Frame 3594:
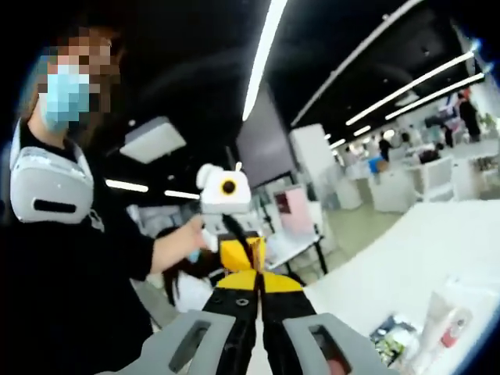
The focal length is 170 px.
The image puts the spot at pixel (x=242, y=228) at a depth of 0.2 metres.
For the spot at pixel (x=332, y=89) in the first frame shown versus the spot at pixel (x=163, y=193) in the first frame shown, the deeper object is the spot at pixel (x=163, y=193) in the first frame shown.
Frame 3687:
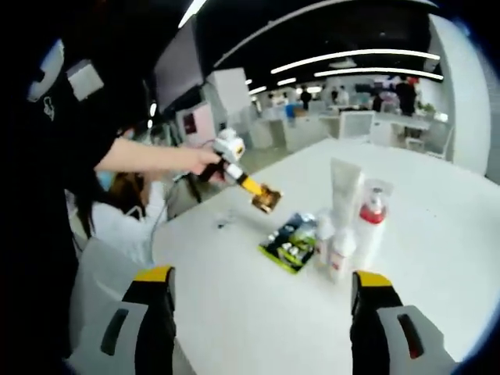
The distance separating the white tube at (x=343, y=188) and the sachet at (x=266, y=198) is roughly 0.2 metres.
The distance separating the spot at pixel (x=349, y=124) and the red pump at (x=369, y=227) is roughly 1.6 metres.
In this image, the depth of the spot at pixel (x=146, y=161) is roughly 0.3 metres.
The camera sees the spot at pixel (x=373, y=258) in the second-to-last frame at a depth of 0.5 metres.
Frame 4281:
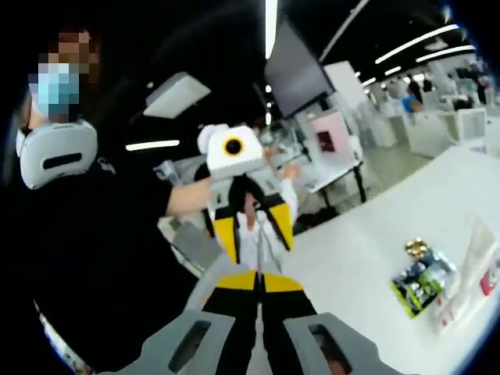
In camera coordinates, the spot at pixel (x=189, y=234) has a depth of 1.0 metres.
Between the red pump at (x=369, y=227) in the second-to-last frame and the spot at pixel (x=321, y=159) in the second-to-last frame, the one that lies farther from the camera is the spot at pixel (x=321, y=159) in the second-to-last frame.
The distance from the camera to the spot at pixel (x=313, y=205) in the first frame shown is 2.0 metres.
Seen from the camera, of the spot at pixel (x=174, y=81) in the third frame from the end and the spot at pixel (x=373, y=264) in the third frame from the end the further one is the spot at pixel (x=174, y=81) in the third frame from the end.
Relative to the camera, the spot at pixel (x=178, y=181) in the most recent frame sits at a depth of 5.1 metres.
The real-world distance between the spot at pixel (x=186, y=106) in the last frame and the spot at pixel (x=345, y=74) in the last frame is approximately 4.1 metres.
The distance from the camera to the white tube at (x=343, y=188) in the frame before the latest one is 0.2 metres.
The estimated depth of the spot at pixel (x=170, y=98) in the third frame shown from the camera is 2.0 metres.
